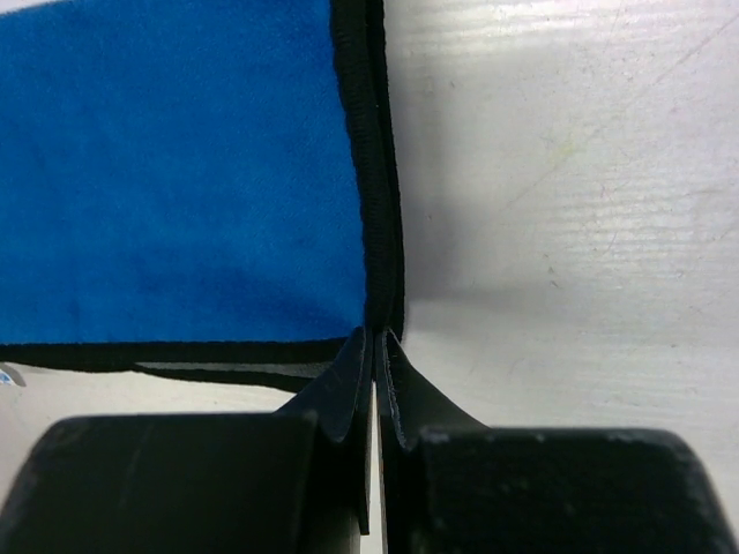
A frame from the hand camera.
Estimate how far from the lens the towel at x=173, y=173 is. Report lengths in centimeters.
Estimated at 16.6cm.

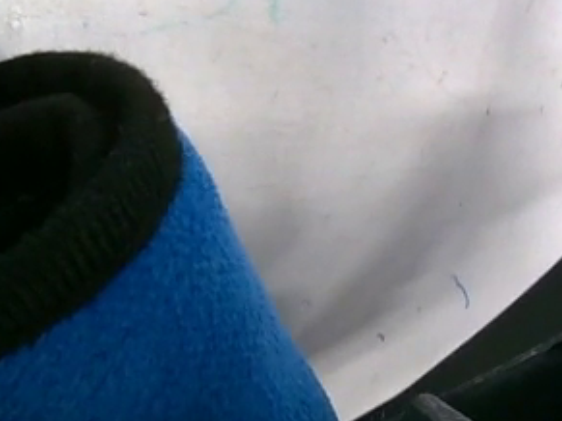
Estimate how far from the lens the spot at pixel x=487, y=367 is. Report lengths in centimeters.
Estimated at 15.9cm.

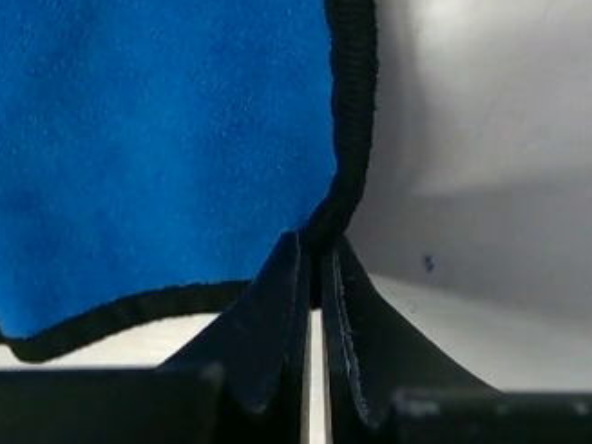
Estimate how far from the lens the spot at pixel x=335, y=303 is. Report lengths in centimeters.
Estimated at 10.5cm.

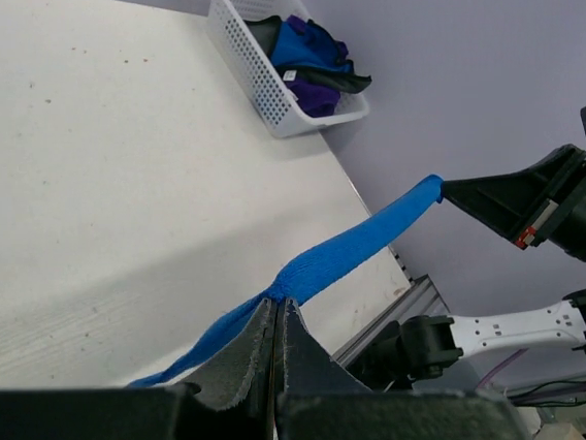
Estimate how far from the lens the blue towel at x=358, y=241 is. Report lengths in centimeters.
Estimated at 21.4cm.

